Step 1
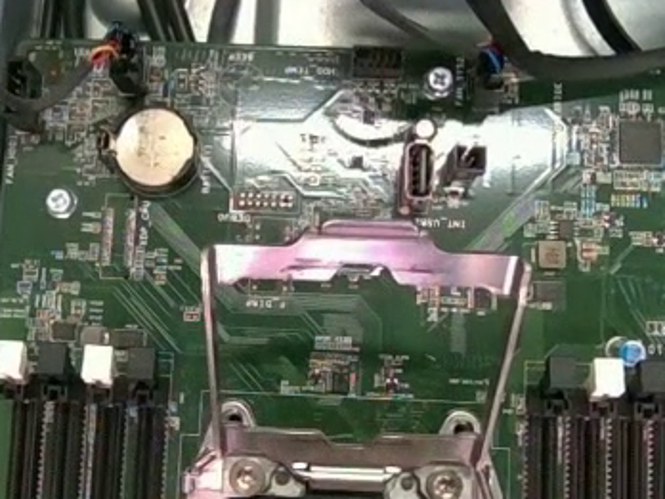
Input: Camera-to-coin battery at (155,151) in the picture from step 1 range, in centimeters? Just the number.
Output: 18.7
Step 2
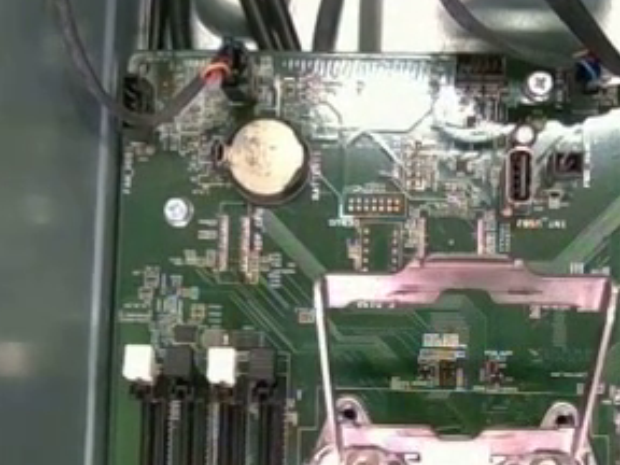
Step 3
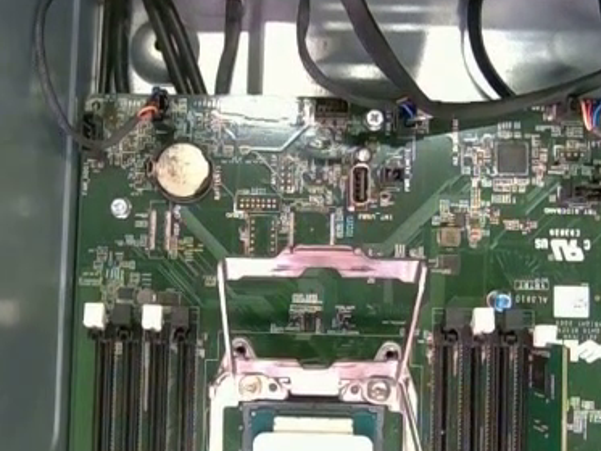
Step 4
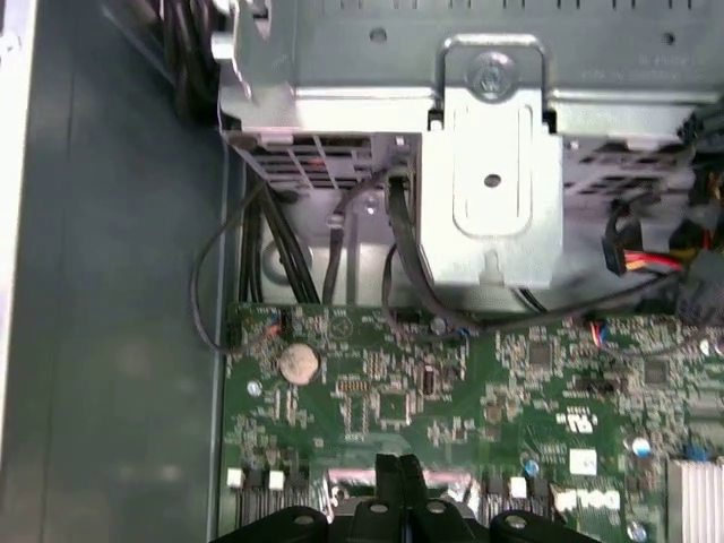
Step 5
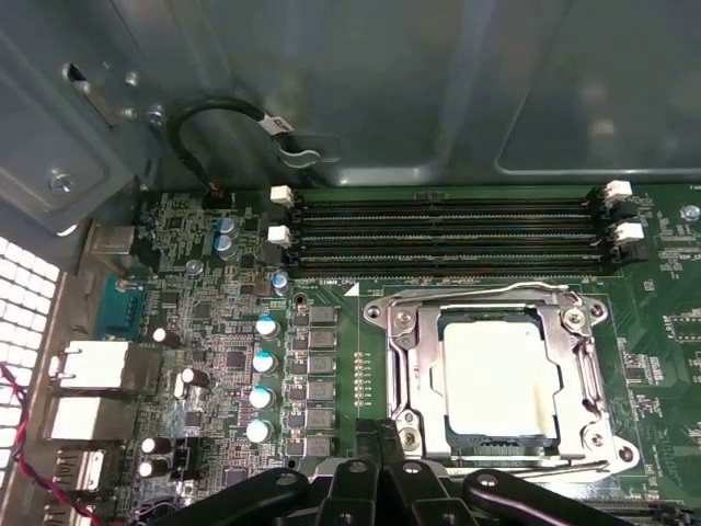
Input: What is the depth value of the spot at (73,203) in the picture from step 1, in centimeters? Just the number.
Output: 19.0
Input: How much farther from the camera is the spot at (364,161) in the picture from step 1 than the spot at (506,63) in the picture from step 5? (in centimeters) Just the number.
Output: 5.0
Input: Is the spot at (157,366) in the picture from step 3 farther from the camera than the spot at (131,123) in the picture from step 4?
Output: Yes
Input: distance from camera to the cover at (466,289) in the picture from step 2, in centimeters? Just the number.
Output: 21.5
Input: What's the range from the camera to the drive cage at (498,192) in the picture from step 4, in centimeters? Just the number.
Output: 15.2
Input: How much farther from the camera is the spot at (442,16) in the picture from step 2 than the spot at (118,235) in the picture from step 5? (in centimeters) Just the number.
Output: 6.6
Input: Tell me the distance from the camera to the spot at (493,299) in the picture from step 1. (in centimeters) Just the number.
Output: 18.8
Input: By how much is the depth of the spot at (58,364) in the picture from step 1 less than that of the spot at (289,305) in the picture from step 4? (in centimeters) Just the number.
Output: 7.0
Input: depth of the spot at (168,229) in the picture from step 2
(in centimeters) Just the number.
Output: 23.3
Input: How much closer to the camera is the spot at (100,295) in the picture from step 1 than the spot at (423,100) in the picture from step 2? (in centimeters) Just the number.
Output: 4.2
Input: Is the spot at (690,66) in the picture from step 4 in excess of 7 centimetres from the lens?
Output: Yes
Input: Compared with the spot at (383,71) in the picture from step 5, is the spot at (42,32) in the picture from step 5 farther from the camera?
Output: No
